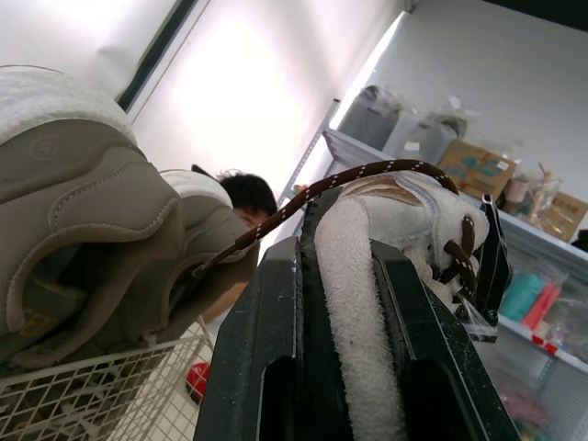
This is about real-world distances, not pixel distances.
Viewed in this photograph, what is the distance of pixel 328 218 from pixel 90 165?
4.20 inches

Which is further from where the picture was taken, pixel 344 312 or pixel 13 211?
pixel 13 211

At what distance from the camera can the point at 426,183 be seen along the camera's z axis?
11.6 cm

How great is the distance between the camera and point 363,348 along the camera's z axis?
0.199 feet

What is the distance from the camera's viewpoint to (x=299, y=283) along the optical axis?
6.8 cm

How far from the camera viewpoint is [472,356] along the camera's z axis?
5.8cm

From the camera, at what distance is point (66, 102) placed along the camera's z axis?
0.503 ft

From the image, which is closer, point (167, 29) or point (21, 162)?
point (21, 162)

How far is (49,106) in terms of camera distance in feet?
0.493

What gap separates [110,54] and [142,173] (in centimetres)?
99.8

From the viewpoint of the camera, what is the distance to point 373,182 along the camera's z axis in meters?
0.118

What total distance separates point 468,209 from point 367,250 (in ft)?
0.201

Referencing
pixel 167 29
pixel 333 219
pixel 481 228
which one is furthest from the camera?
pixel 167 29

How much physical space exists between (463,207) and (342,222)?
5.4 cm

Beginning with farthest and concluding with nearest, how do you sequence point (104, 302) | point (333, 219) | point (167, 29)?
point (167, 29) > point (104, 302) > point (333, 219)

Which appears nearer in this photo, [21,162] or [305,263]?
[305,263]

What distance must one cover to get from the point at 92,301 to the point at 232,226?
0.096 m

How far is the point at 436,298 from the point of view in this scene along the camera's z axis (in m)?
0.067

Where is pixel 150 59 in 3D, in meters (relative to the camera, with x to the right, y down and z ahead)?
(-0.423, -0.461, 1.030)

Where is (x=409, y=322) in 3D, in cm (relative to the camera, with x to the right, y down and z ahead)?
(1.8, 1.7, 6.0)

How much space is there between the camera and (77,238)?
13.6 centimetres

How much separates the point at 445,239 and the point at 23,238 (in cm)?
14.6

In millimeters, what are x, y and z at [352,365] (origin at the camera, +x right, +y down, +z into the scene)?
(9, 24, 60)
